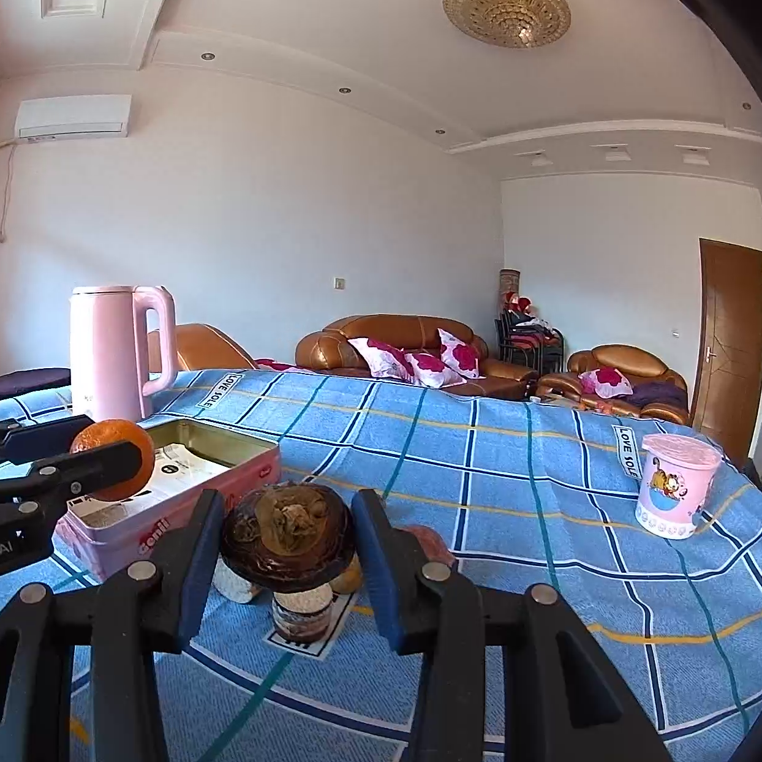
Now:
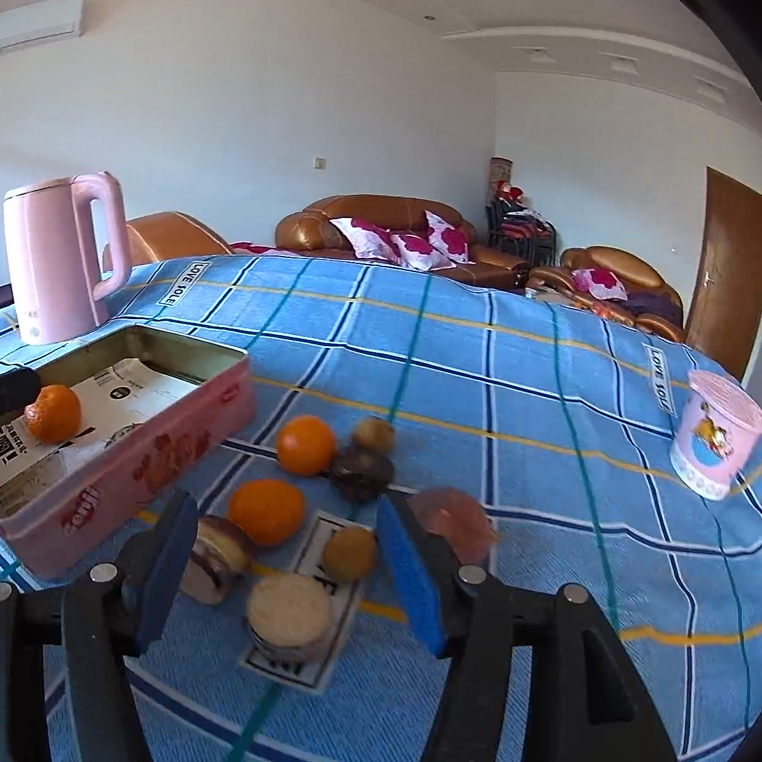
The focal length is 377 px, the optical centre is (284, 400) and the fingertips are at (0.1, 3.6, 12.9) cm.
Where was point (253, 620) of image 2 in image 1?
[275, 611]
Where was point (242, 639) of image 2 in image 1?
[267, 626]
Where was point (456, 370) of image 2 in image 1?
[441, 462]
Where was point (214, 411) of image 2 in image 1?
[254, 481]
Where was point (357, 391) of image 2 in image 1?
[359, 478]
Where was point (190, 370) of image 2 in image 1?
[226, 458]
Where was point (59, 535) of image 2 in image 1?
[134, 551]
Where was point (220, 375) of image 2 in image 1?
[257, 457]
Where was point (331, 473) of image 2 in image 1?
[340, 530]
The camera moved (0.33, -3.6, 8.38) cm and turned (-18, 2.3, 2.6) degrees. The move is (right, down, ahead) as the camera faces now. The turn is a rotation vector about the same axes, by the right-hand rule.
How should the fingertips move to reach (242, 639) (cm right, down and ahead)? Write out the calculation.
Same point in image 1: (267, 626)
Lens distortion: significant, but it mostly cancels in the depth
With the camera's turn undone = (267, 626) rotated by (18, -2.3, -2.6) degrees = (261, 488)
Disparity in y = 488 - 639 = -151 px
Pixels from centre = 488 - 400 = 88 px
Depth = (focal length * move down - pixels from centre * move ahead) / disparity = (377 * (-3.6) - 88 * 8.38) / (-151) = (-1357.2 - 737.44) / (-151) = -2094.64 / (-151) = 13.9 cm
Right of the camera ≈ -1.8 cm
Down from the camera ≈ 10.4 cm
From the fingertips = (right, down, depth) - fingertips = (-1.8, 10.4, 13.9) - (0.1, 3.6, 12.9) = (-1.9, 6.8, 1.0) cm
Between the fingers? no
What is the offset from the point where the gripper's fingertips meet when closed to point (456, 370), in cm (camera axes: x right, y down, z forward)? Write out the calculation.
Same point in image 1: (441, 462)
Lens distortion: too large to triangulate
Depth ≈ 31.7 cm
Right of the camera ≈ 15.6 cm
Down from the camera ≈ -2.8 cm
From the fingertips = (right, down, depth) - fingertips = (15.6, -2.8, 31.7) - (0.1, 3.6, 12.9) = (15.5, -6.4, 18.8) cm
Between the fingers? no
